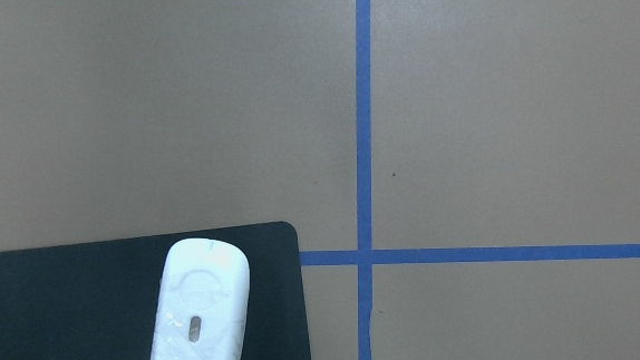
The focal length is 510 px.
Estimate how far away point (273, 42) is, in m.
0.349
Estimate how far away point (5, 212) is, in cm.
33.7
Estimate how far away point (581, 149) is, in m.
0.367
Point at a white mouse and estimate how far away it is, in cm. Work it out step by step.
Location: (199, 329)
Edges: (155, 321), (243, 332)
Apparent size = sqrt((243 - 155)^2 + (332 - 321)^2) = 89 px
True size ≈ 5.4 cm
Distance from the camera = focal length * true size / apparent size = 510 * 5.4 / 89 = 30.9 cm
